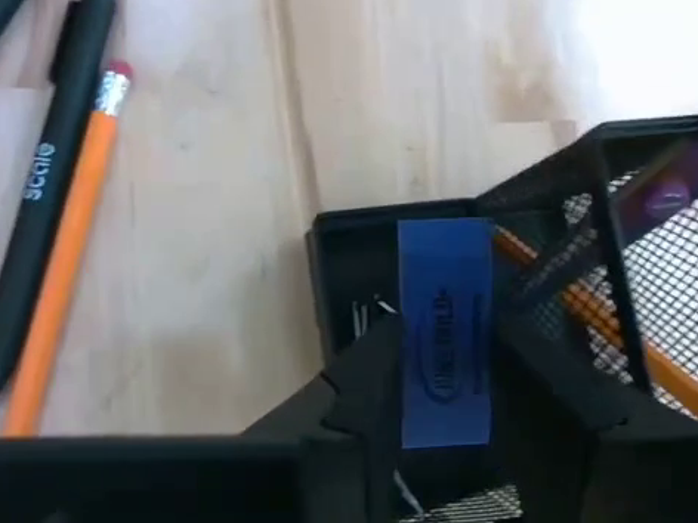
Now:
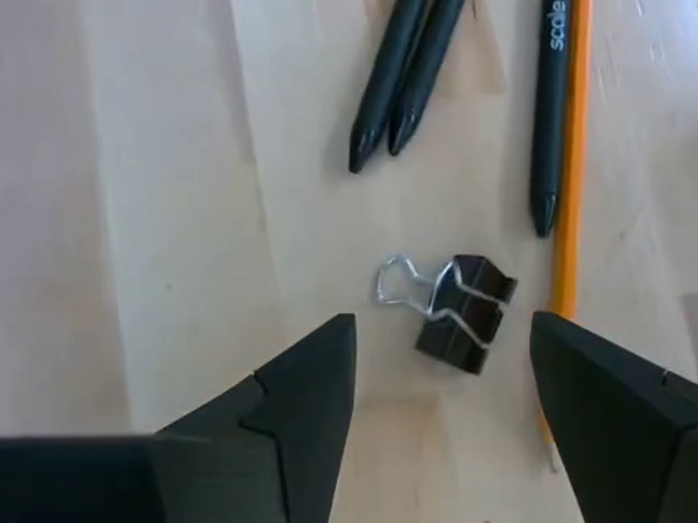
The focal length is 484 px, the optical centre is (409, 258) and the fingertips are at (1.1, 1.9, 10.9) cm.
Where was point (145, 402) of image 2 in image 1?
out of view
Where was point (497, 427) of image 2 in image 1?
out of view
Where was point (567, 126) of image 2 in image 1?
[37, 291]
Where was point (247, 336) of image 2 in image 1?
out of view
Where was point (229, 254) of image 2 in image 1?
out of view
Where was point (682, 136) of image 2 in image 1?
[207, 290]
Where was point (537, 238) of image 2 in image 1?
out of view
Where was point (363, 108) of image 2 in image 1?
out of view
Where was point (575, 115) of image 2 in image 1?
[48, 279]
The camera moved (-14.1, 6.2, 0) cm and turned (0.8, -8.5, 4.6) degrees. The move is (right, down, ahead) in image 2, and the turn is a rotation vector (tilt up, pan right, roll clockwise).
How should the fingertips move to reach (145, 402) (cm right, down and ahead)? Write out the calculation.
Match in image 1: out of view, so can't triangulate
Depth ≈ 13.8 cm
Right of the camera = (x - centre x) · depth / focal length = (145 - 409) · 13.8 / 484 = -7.5 cm
Down from the camera = (y - centre y) · depth / focal length = (402 - 258) · 13.8 / 484 = 4.1 cm
From the fingertips = (right, down, depth) - fingertips = (-7.5, 4.1, 13.8) - (1.1, 1.9, 10.9) = (-8.6, 2.2, 2.9) cm
Between the fingers? no
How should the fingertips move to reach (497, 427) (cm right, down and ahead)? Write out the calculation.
Match in image 1: out of view, so can't triangulate
Depth ≈ 14.9 cm
Right of the camera = (x - centre x) · depth / focal length = (497 - 409) · 14.9 / 484 = 2.7 cm
Down from the camera = (y - centre y) · depth / focal length = (427 - 258) · 14.9 / 484 = 5.2 cm
From the fingertips = (right, down, depth) - fingertips = (2.7, 5.2, 14.9) - (1.1, 1.9, 10.9) = (1.6, 3.3, 4.0) cm
Between the fingers? no
